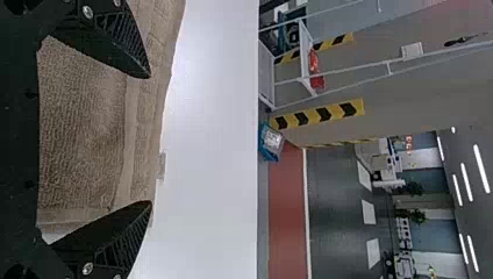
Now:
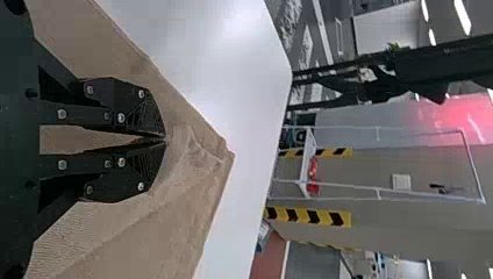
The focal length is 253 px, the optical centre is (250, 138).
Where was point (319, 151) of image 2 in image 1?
[316, 45]
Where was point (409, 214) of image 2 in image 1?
[424, 81]
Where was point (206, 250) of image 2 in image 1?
[181, 69]
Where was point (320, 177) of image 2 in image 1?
[323, 72]
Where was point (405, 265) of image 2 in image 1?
[417, 153]
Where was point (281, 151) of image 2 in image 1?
[276, 58]
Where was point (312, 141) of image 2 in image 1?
[306, 35]
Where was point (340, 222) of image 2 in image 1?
[352, 111]
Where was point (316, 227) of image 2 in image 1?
[329, 123]
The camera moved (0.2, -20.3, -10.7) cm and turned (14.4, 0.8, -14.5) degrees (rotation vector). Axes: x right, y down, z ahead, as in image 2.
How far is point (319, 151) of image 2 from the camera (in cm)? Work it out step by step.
Match in image 1: (316, 45)
Lens distortion: small
Without the rotation = (316, 45) rotated by (-14.4, -0.8, 14.5) degrees = (321, 130)
Parallax in y = 130 − 151 = -21 px
Pixels from centre = 130 − 138 = -8 px
Depth = (focal length × move down − pixels from centre × move ahead) / parallax = (253 × (-20.3) − (-8) × (-10.7)) / (-21) = (-5135.9 − 85.6) / (-21) = -5221.5 / (-21) = 248.6 cm
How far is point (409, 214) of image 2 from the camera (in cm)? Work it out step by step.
Match in image 1: (424, 81)
Lens distortion: small
Without the rotation = (424, 81) rotated by (-14.4, -0.8, 14.5) degrees = (419, 189)
Parallax in y = 189 − 214 = -25 px
Pixels from centre = 189 − 138 = 51 px
Depth = (focal length × move down − pixels from centre × move ahead) / parallax = (253 × (-20.3) − 51 × (-10.7)) / (-25) = (-5135.9 − (-545.7)) / (-25) = -4590.2 / (-25) = 183.6 cm
